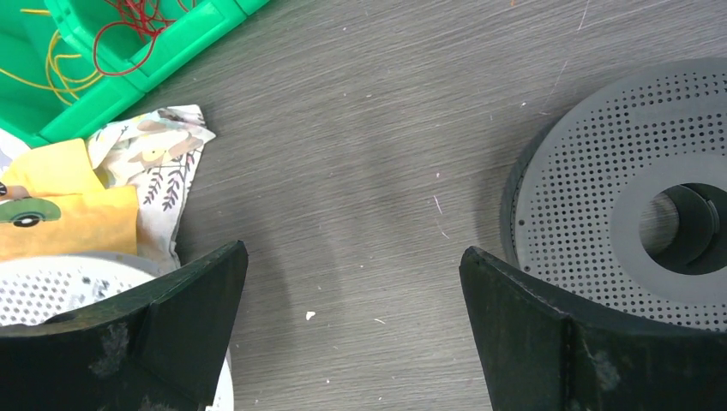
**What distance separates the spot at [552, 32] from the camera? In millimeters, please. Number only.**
290

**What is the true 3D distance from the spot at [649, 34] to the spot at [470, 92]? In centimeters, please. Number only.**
13.5

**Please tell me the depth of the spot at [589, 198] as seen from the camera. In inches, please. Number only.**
9.0

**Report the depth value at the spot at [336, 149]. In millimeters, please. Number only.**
332

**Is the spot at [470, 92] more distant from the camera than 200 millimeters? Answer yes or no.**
yes

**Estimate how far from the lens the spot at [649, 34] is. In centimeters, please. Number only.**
27.6

